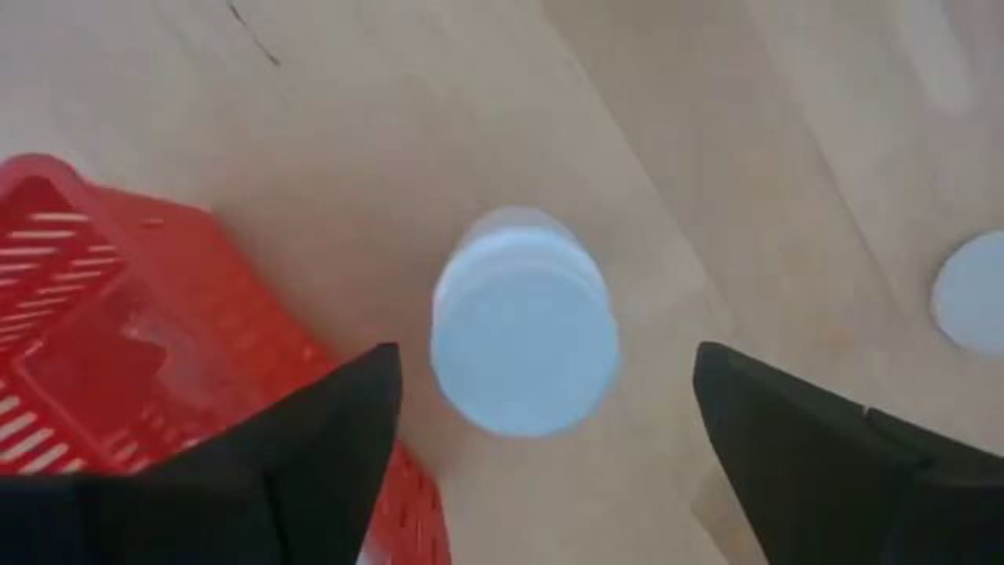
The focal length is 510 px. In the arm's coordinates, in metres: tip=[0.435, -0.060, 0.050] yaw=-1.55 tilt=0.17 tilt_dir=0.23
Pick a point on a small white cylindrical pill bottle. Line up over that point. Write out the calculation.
Small white cylindrical pill bottle: pixel (521, 320)
Where the gripper would land: (548, 369)
Gap right in the image ~ -0.006 m
Gap up in the image ~ 0.013 m
Image right, in the arm's axes = (cos(yaw), sin(yaw)) = (cos(-1.55), sin(-1.55)) = (0.021, -1.000)
Image up, in the arm's axes = (-sin(yaw), cos(yaw)) = (1.000, 0.021)
Move = gap right * image right + gap up * image up = -0.006 * (0.021, -1.000) + 0.013 * (1.000, 0.021) = (0.013, 0.006) m
New position = tip + move = (0.435, -0.060) + (0.013, 0.006) = (0.448, -0.054) m
Distance to move = sqrt(0.013**2 + 0.006**2) = 0.014 m
Lined up to begin with (within 0.02 m)? 0.014 < 0.02, so yes
